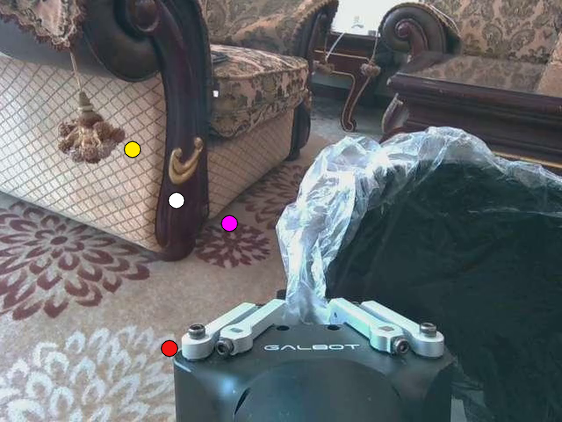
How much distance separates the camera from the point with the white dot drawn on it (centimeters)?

Roughly 79.5 centimetres from the viewpoint.

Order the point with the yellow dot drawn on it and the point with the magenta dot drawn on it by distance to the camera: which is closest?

Pretty sure it's the point with the yellow dot drawn on it.

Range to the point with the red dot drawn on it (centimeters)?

67.5 centimetres from the camera.

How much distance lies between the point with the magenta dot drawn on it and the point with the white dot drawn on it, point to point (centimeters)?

Around 30.4 centimetres.

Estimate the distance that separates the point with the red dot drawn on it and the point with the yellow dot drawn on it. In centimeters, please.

It comes to 42.3 centimetres.

